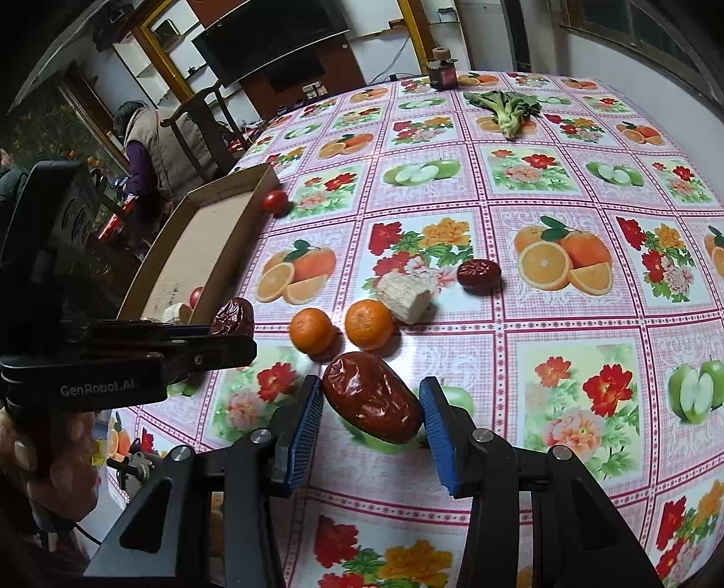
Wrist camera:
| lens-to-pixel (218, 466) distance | 0.066m |
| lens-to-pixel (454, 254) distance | 0.214m |
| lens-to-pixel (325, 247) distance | 0.268m |
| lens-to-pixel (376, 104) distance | 0.445m |
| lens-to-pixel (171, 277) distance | 0.341m |
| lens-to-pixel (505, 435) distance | 0.141m |
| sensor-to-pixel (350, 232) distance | 0.267m |
